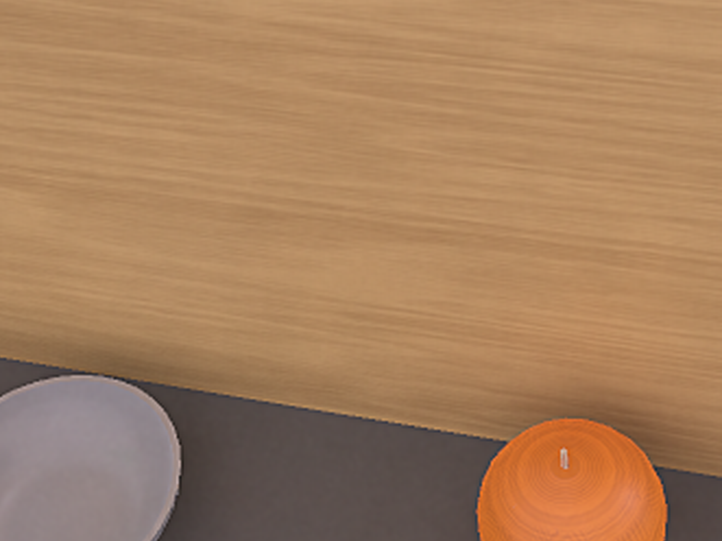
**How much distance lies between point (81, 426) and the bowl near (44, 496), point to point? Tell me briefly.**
~1.3 in

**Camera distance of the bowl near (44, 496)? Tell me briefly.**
Around 25.5 in.

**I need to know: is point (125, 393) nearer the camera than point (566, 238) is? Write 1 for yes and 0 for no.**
0

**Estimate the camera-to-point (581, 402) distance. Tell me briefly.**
Depth: 23.0 in.

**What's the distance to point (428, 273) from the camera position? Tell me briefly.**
About 21.7 in from the camera.

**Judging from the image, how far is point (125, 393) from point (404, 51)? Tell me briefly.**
The distance is about 9.9 in.

